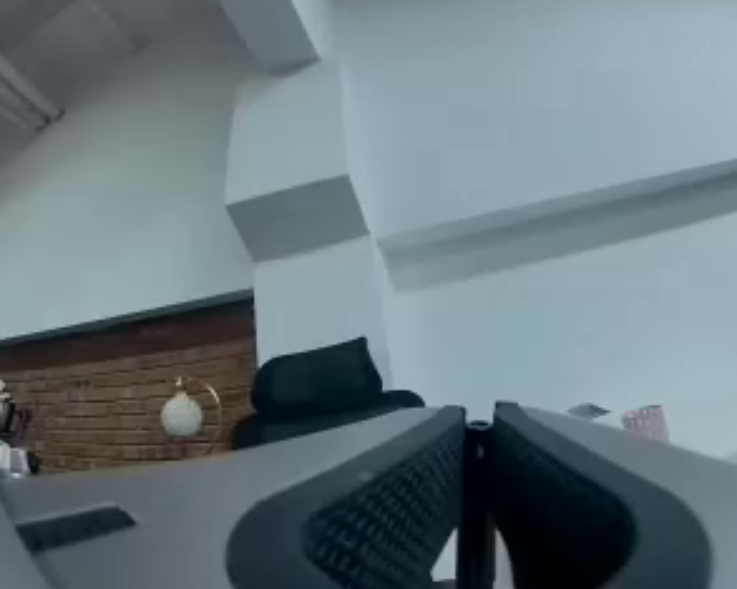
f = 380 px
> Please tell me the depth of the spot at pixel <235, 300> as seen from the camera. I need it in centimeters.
About 146.1 cm.
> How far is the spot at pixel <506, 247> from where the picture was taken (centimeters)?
About 128.1 cm.
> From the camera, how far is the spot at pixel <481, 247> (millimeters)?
About 1310 mm.
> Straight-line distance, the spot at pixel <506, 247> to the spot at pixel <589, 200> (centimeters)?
About 34.9 cm.
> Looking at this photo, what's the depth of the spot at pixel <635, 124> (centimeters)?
About 105.9 cm.
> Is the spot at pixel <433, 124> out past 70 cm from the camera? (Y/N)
Y.
